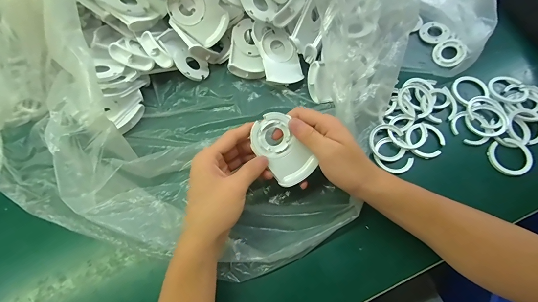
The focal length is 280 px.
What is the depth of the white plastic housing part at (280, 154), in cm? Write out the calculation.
Opposite edges: (263, 115), (304, 180)
Actual size: about 8.9 cm
Size in the image = sqrt((304 - 263)^2 + (180 - 115)^2) = 77 px
Distance from the camera = focal length * actual size / size in the image = 280 * 8.9 / 77 = 32.4 cm
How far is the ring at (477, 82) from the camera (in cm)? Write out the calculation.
Opposite edges: (454, 95), (484, 83)
Actual size: about 4.8 cm
Size in the image = sqrt((484 - 454)^2 + (95 - 83)^2) = 32 px
Distance from the camera = focal length * actual size / size in the image = 280 * 4.8 / 32 = 42.0 cm
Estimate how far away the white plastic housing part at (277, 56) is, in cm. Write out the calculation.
Opposite edges: (264, 21), (285, 84)
Actual size: about 9.7 cm
Size in the image = sqrt((285 - 264)^2 + (84 - 21)^2) = 66 px
Distance from the camera = focal length * actual size / size in the image = 280 * 9.7 / 66 = 41.2 cm
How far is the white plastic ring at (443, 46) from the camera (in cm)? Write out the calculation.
Opposite edges: (432, 52), (466, 52)
Actual size: about 5.4 cm
Size in the image = 466 - 432 = 34 px
Distance from the camera = focal length * actual size / size in the image = 280 * 5.4 / 34 = 44.5 cm
